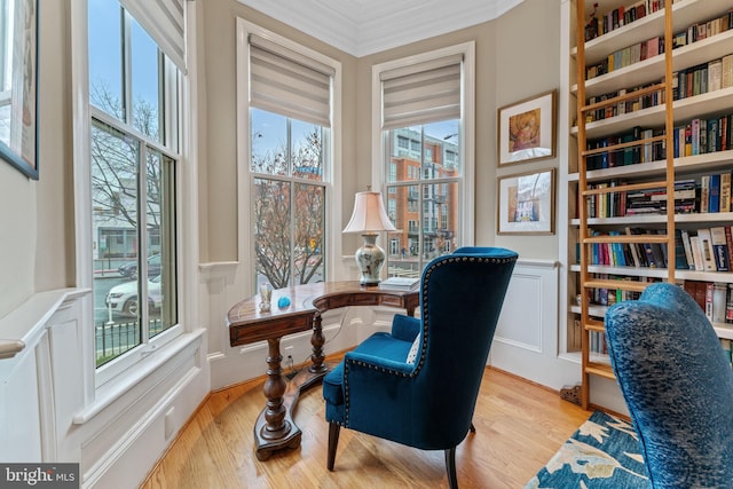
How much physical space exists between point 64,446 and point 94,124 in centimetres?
126

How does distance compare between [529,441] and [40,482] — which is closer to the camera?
[40,482]

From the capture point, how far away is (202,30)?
2.24 metres

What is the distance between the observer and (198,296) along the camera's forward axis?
87.0 inches

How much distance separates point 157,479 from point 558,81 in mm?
3426

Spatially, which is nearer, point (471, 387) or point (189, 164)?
point (471, 387)

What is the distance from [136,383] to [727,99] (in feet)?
10.7

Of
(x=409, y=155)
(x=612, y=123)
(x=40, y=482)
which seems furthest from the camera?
(x=409, y=155)

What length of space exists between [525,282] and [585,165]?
944 millimetres

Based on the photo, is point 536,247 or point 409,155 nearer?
point 536,247

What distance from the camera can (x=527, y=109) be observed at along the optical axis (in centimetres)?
248

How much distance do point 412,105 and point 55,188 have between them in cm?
268

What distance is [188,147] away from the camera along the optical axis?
2115mm

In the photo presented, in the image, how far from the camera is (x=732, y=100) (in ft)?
5.46

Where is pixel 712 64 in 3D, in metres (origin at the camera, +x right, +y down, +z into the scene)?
(1.89, -0.98, 1.75)

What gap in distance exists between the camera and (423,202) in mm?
3074

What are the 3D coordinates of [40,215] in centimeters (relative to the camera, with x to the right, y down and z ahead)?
(-106, -9, 104)

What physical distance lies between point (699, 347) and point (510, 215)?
219 centimetres

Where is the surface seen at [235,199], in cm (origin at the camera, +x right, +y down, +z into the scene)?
(-101, -35, 248)

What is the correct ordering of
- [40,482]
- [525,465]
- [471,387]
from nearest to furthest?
[40,482]
[471,387]
[525,465]

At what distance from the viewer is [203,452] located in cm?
172

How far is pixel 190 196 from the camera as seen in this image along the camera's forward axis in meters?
2.12

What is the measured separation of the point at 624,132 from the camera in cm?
215
